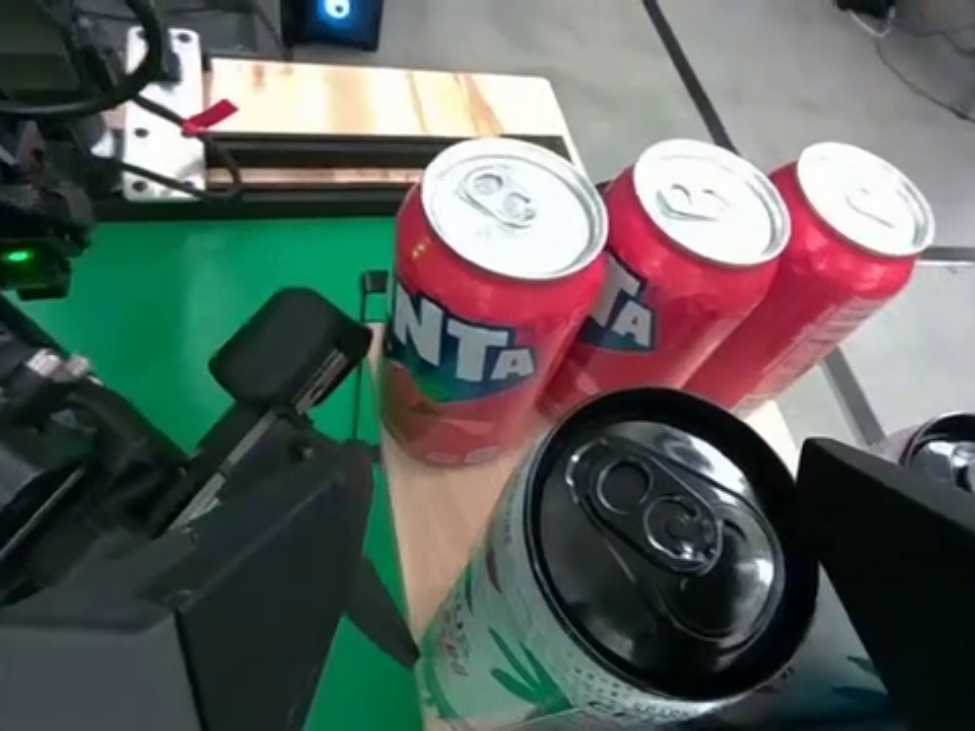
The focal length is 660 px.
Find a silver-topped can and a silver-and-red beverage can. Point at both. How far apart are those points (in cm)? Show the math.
Silver-topped can: pixel (498, 267), depth: about 17.3 cm
Silver-and-red beverage can: pixel (860, 210), depth: about 22.8 cm
Offset across the image: about 12.5 cm
Depth offset = 22.8 - 17.3 = 5.5 cm
Total distance = sqrt(offset across the image^2 + depth offset^2) = sqrt(12.5^2 + 5.5^2) = 13.7 cm
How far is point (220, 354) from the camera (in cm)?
19.5
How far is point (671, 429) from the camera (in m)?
0.121
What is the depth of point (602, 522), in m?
0.109
